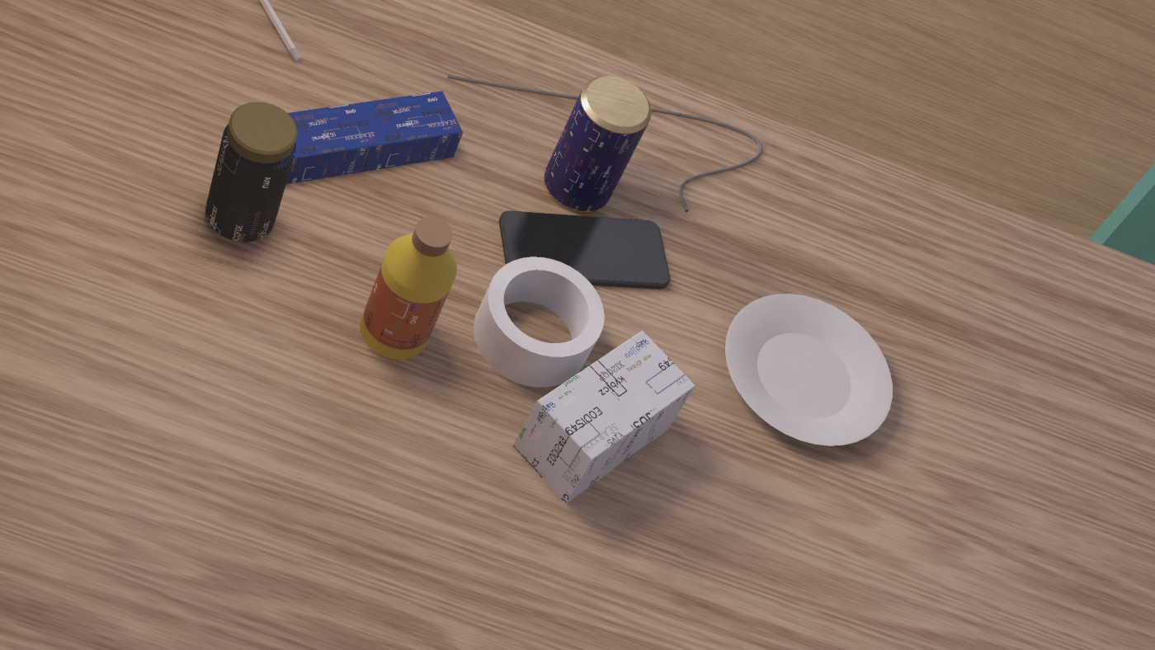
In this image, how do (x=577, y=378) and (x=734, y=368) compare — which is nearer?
(x=577, y=378)

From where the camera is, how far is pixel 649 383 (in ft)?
5.11

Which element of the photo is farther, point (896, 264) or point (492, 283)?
point (896, 264)

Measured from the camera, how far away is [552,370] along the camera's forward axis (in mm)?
1594

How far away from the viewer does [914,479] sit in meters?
1.68

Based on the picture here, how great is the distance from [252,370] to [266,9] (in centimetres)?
40.1

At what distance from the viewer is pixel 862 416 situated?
5.542 ft

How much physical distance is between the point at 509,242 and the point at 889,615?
1.523ft

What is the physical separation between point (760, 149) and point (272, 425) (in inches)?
23.65

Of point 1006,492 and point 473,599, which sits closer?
point 473,599

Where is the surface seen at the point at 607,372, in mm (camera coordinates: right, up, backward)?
(25, -39, -1552)

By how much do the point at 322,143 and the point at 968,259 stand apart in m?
0.65

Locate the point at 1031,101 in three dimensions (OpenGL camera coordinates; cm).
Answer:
(83.5, 41.2, -346.6)

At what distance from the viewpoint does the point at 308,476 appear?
149.6 cm

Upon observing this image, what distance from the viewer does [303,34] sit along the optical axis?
5.780 ft

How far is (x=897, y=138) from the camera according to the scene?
10.822 feet

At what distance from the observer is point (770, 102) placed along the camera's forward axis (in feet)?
10.67
